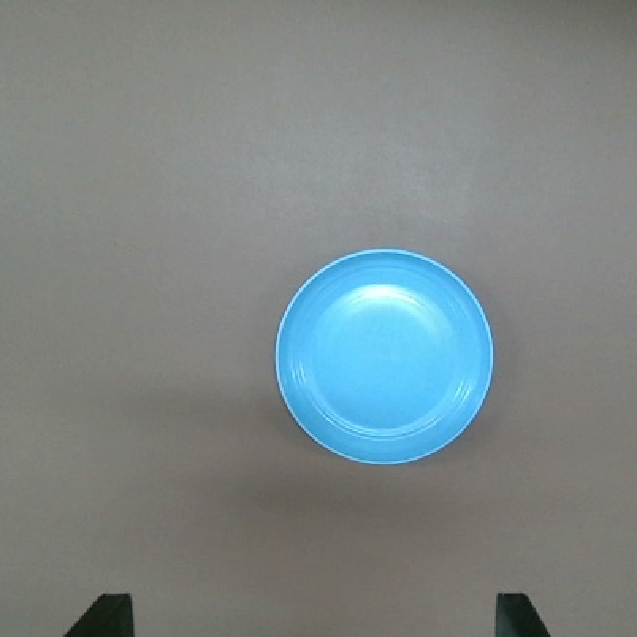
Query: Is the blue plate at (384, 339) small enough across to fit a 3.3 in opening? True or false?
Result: false
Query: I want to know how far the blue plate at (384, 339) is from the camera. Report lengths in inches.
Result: 22.6 in
